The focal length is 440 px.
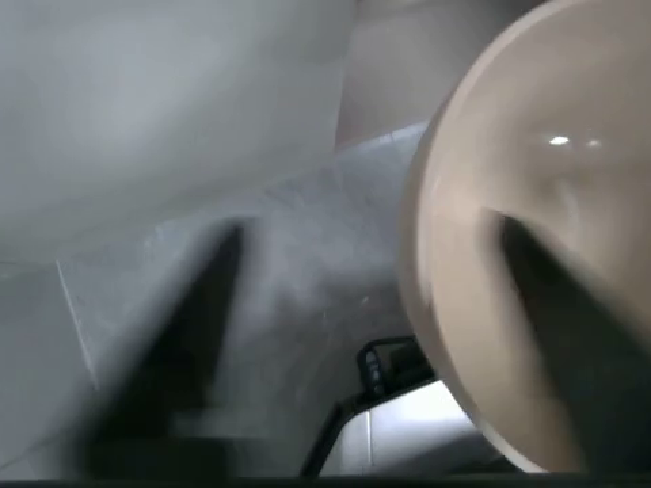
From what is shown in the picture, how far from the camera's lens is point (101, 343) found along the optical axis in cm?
68.3

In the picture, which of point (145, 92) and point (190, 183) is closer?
point (145, 92)

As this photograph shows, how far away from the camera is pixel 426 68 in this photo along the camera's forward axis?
618 mm

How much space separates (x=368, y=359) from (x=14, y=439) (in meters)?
0.402

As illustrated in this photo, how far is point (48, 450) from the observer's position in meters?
0.535

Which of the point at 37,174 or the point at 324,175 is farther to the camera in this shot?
the point at 324,175

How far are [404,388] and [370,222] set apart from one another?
12.43 inches

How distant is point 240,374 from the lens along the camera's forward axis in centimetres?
69.9

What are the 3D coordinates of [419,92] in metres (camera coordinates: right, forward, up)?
(0.132, 0.617, 0.212)

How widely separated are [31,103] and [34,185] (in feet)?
0.377

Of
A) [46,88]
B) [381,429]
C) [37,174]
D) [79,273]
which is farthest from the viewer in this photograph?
[79,273]

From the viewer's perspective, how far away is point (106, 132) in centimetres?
29.5

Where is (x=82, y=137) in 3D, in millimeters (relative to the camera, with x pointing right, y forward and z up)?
(-157, 291, 69)

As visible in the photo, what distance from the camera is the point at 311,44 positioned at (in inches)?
11.62

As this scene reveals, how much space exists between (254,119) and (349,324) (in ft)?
1.377

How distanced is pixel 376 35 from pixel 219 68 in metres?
0.404

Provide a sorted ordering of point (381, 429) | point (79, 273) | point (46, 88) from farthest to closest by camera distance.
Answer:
point (79, 273) → point (381, 429) → point (46, 88)

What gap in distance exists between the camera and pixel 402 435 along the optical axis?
1.517ft

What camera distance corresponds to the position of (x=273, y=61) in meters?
0.296

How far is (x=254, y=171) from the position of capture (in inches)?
20.49

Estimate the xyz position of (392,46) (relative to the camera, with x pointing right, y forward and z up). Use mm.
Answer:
(94, 615, 275)

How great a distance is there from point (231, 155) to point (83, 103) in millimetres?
190
